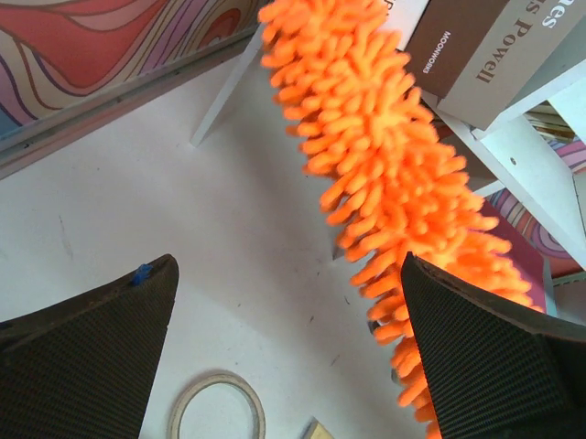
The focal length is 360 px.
In this picture, how far from the camera is the white shelf leg at pixel (247, 57)? Use cm.
Answer:
33cm
Is the white shelf leg at pixel (247, 57) found on the right side of the jaws from the camera's view? Return a boolean.
Answer:
False
